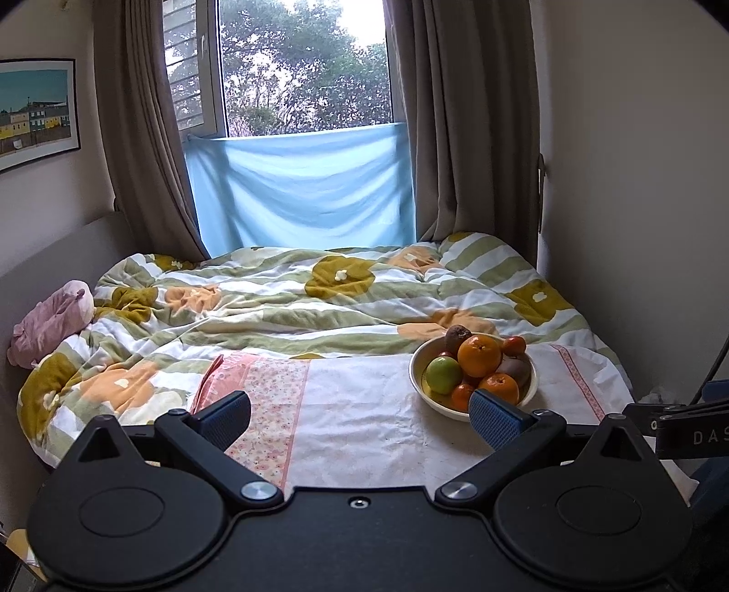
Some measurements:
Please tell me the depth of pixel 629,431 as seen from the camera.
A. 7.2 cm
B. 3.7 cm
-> A.
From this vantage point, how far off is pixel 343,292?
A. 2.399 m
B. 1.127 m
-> B.
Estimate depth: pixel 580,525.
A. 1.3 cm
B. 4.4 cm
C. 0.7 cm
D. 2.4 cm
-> B.
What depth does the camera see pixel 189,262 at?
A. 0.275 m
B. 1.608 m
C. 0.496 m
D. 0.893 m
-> B.
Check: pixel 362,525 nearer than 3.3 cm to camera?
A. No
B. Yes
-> A.
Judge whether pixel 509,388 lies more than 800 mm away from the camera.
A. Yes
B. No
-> B.
